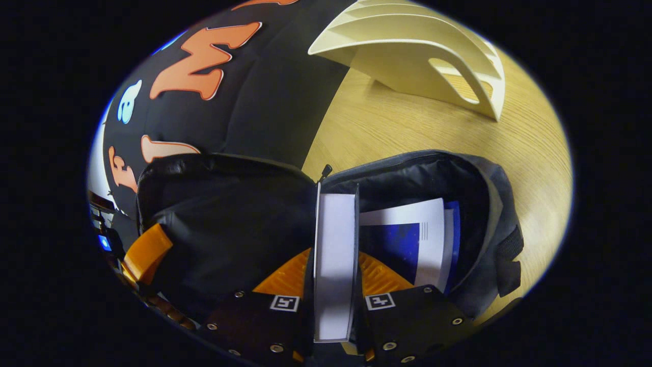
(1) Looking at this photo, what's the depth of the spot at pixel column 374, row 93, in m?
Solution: The camera is 0.300 meters from the spot at pixel column 374, row 93.
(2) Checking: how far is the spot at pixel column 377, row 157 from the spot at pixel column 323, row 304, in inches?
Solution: Around 10.4 inches.
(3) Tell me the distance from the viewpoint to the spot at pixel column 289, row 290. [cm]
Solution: I'd say 7.9 centimeters.
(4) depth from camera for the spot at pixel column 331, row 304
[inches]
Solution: Approximately 3.7 inches.
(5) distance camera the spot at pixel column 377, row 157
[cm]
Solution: It's about 28.1 centimeters away.
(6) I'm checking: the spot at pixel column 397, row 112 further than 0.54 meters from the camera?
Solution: nope
